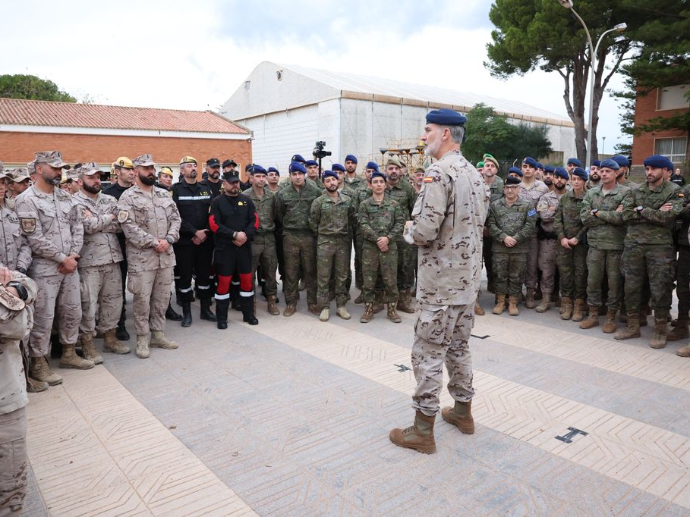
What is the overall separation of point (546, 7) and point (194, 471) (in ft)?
77.9

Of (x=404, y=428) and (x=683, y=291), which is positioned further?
(x=683, y=291)

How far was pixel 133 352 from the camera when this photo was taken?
563 centimetres

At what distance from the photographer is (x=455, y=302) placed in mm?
3447

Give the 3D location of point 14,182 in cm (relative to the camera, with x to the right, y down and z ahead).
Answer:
(-362, -84, 540)

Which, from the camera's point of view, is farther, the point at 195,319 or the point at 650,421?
the point at 195,319

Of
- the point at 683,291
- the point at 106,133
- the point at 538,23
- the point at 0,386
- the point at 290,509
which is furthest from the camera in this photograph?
the point at 106,133

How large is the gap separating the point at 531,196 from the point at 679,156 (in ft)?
73.5

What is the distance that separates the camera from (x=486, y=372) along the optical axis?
4.95 meters

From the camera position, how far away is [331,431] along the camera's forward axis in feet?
12.4

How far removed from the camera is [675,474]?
3241 mm

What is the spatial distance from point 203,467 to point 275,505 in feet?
2.17

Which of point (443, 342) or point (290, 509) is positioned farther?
point (443, 342)

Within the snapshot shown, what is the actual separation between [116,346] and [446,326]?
396cm

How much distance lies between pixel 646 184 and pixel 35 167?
21.3ft

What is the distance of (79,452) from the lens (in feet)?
11.4

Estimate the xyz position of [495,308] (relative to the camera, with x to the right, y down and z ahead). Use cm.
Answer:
(214, 72, 720)

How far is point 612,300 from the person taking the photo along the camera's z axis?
6.25m

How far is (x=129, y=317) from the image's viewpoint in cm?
708

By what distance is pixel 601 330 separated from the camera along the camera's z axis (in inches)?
254

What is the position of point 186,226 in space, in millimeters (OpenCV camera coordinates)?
(-2080, -423, 6517)

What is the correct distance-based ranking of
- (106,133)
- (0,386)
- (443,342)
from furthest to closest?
1. (106,133)
2. (443,342)
3. (0,386)

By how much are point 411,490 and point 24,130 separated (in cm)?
2992
